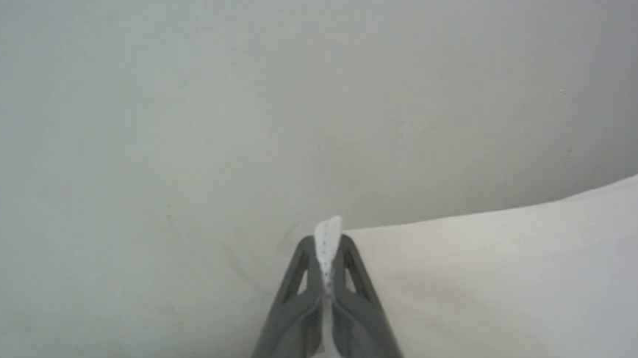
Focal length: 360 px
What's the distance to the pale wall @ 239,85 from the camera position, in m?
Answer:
0.213
